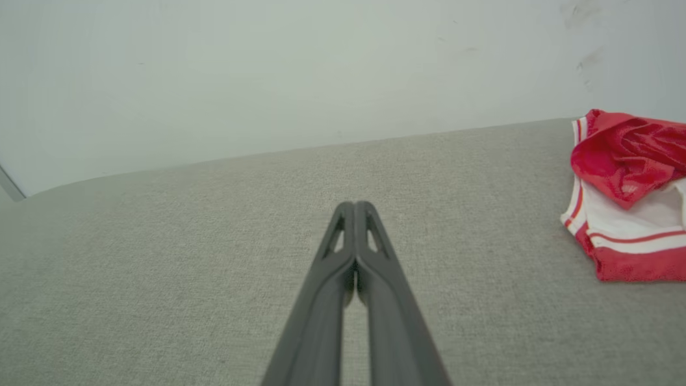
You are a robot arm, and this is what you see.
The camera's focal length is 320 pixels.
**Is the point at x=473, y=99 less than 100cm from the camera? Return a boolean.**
True

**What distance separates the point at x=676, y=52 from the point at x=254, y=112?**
Around 79.3cm.

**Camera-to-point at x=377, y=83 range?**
Around 61.6cm.

